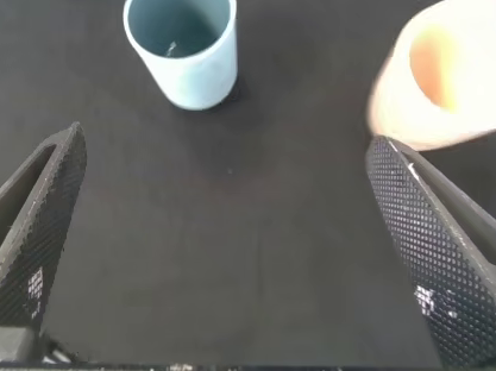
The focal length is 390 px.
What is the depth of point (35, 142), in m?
0.353
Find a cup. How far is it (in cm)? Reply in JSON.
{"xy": [470, 77], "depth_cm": 25.7}
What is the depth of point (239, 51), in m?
0.345
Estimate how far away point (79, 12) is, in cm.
37.4
